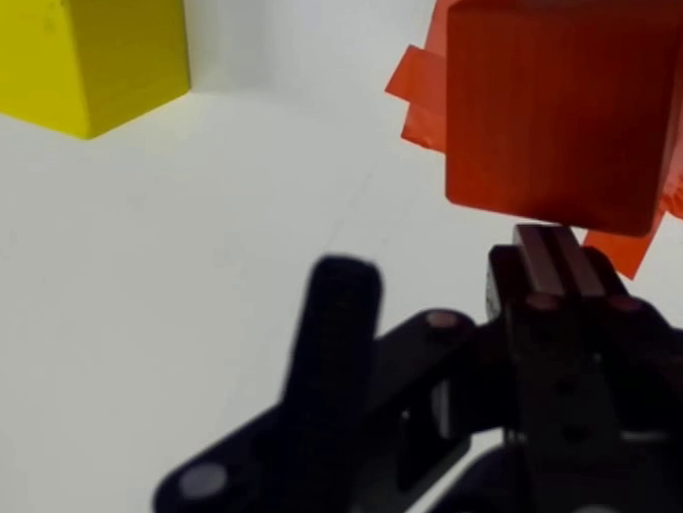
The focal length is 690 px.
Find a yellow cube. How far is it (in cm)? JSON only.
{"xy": [69, 21], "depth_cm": 19.9}
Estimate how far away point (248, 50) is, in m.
0.239
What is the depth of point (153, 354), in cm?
34.0
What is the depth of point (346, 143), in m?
0.239
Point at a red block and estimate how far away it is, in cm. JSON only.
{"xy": [560, 37], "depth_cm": 14.3}
